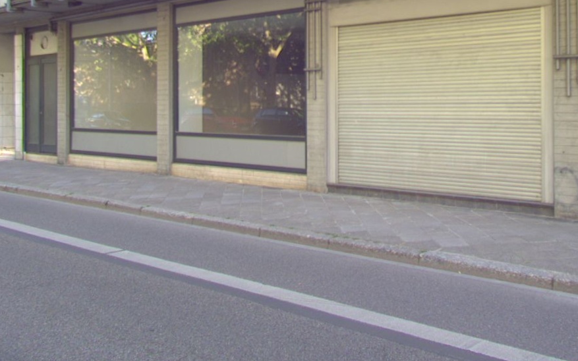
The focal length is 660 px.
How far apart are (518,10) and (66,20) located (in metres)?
11.0

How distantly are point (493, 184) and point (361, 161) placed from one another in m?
2.14

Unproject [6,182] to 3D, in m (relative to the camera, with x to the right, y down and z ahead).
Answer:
(-5.86, 0.01, 13.80)

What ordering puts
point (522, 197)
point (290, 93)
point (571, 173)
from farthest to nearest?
point (290, 93) > point (522, 197) > point (571, 173)

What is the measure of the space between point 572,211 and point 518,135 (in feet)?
3.67

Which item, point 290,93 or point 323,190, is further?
point 290,93

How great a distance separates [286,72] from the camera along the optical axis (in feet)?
70.1

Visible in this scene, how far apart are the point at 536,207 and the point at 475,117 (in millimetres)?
1349

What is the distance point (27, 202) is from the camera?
11.5 m

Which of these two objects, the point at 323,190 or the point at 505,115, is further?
the point at 323,190

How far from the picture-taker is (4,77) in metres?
18.6

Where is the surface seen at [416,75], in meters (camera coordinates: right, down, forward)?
(1.83, -1.47, 9.34)

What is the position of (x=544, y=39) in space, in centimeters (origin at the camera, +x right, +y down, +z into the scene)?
(319, -171, 804)

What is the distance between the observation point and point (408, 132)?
9.50 metres

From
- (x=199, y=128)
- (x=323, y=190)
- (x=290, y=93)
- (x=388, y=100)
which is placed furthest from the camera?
(x=290, y=93)

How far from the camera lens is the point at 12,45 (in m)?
18.6

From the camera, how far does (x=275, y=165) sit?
11.3m

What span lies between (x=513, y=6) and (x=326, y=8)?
3033mm

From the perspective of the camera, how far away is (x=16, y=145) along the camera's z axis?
17412 mm

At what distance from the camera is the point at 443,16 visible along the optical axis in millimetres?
8963

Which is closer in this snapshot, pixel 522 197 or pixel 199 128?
pixel 522 197

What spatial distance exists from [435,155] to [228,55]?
37.2ft

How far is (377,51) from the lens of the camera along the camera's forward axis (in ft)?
31.9
